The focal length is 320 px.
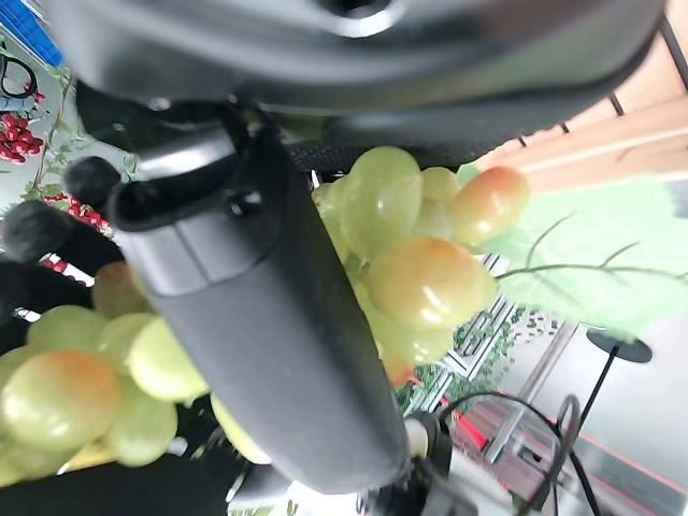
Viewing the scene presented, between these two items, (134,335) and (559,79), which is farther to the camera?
(134,335)

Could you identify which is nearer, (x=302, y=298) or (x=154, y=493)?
(x=302, y=298)

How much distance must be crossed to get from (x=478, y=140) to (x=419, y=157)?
3.4 cm

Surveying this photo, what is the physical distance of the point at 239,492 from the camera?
0.444 ft

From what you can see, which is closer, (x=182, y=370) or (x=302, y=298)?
(x=302, y=298)

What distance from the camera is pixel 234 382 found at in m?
0.069

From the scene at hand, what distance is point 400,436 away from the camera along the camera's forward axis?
96 millimetres

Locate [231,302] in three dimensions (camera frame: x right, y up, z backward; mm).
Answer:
(-21, -6, -62)

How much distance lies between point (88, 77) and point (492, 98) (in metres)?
0.062

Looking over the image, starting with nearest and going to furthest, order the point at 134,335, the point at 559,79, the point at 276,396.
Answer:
the point at 559,79 < the point at 276,396 < the point at 134,335

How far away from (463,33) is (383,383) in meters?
0.077

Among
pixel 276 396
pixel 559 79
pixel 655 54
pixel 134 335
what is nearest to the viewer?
pixel 559 79

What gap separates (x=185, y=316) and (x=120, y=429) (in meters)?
0.066

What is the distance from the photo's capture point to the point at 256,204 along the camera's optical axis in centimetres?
5.6

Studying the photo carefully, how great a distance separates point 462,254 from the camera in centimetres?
8.8

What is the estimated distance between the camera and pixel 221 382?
0.224ft

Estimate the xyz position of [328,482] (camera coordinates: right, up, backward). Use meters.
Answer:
(-0.004, -0.056, -0.086)

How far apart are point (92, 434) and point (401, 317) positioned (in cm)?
9.6

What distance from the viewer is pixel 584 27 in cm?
4.3

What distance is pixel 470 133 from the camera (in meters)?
0.062

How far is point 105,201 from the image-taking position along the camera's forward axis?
137 mm

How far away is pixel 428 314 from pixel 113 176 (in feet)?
0.476

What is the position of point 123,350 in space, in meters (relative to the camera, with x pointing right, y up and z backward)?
(-0.069, -0.025, -0.101)
